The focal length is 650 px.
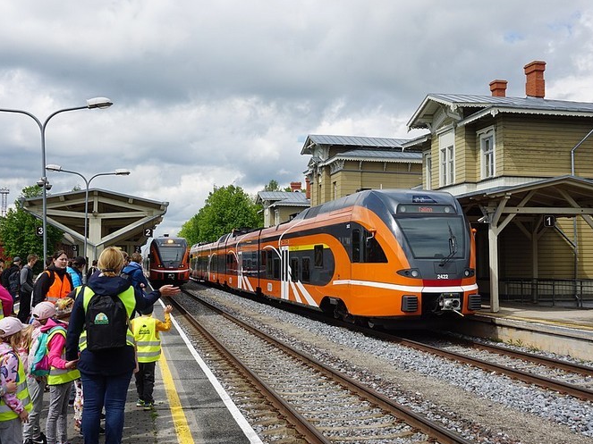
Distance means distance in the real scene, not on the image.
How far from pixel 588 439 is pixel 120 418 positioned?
4.80 m

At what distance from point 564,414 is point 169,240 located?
95.0ft

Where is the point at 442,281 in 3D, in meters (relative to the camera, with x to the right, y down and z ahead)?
(3.02, 1.24, 13.35)

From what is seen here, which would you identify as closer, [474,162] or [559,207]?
[559,207]

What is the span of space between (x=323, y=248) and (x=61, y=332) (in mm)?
11400

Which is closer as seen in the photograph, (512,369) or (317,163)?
(512,369)

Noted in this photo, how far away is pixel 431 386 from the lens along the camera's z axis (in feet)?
31.3

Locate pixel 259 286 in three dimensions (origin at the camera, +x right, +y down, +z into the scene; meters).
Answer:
(-1.42, 2.50, 25.22)

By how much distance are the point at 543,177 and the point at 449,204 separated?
10.7 meters

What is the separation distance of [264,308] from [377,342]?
1085 centimetres

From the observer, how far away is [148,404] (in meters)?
7.82

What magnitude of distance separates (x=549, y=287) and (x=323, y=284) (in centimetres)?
1033

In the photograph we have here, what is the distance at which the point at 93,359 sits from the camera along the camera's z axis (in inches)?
204

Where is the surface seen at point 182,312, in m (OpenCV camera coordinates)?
(-3.94, 3.11, 22.42)

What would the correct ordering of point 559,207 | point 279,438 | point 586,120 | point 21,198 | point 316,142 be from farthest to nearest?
1. point 316,142
2. point 21,198
3. point 586,120
4. point 559,207
5. point 279,438

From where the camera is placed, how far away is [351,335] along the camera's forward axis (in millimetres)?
15355

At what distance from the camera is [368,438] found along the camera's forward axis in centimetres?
662

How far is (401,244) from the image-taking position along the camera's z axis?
13391 mm

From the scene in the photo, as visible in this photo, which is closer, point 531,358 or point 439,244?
point 531,358

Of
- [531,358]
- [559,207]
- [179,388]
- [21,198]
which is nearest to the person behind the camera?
[179,388]

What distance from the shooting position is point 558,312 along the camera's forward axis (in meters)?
17.5

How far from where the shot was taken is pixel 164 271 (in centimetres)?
3404

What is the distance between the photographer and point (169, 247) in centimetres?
3457
